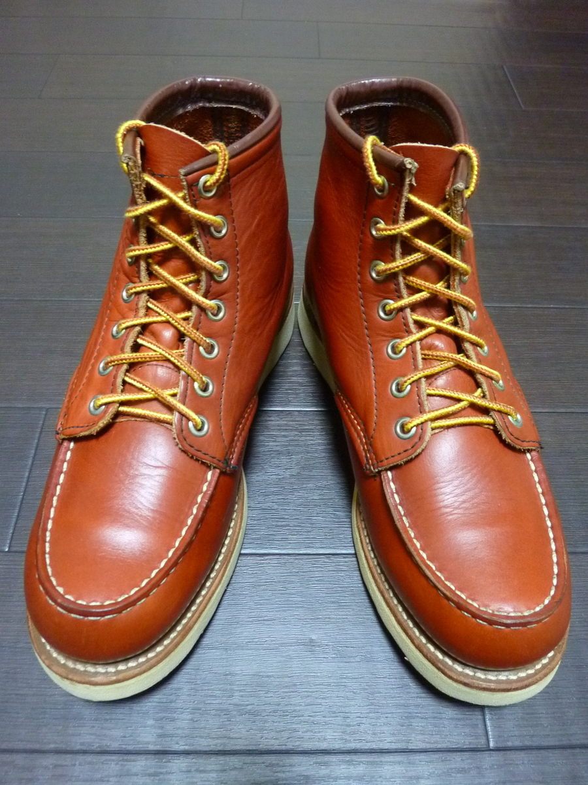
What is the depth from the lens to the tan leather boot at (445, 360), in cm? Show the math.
Edge pixels: (354, 80), (496, 703)
Physical size across the line of sight ≈ 34.2 cm
Size in the image = √((496 - 354)² + (703 - 80)²) = 639 px
Focal length ≈ 570 px
Depth = focal length · physical size / size in the image = 570 · 34.2 / 639 = 30.5 cm
